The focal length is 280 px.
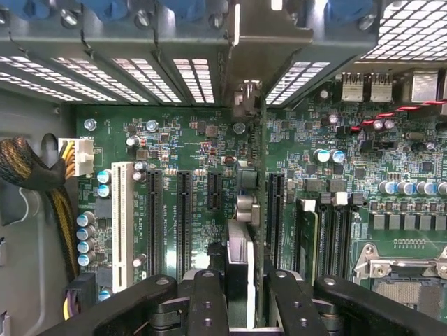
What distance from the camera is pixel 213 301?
8.7cm

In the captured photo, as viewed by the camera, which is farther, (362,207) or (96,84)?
(362,207)

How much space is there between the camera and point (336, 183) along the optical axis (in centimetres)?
18.2

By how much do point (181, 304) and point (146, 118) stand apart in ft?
0.416

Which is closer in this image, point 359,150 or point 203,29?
point 203,29

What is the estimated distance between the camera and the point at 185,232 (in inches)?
7.44

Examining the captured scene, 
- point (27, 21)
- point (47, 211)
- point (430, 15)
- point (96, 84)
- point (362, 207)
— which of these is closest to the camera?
point (27, 21)

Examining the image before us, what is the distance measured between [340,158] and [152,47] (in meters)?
0.141

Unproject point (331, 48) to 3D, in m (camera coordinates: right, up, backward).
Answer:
(0.031, 0.035, -0.078)

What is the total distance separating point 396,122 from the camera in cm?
18.4

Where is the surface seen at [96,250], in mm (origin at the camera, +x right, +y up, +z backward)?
(-88, -55, -190)

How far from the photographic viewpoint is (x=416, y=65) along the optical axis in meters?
0.151

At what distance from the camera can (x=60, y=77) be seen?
0.379 ft

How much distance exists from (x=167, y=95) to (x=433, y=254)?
20.8cm

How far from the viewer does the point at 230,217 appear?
0.621ft

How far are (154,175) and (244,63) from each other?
112mm

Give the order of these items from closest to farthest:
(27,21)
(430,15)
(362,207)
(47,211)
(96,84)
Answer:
(27,21) → (430,15) → (96,84) → (47,211) → (362,207)

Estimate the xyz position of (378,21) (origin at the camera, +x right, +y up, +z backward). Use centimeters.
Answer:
(4.3, 4.2, -7.6)

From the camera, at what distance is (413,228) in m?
0.182

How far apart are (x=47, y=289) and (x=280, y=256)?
0.151 meters

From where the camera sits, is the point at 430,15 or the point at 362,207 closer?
the point at 430,15

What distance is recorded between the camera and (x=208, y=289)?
0.313 feet

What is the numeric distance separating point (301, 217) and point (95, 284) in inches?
5.86
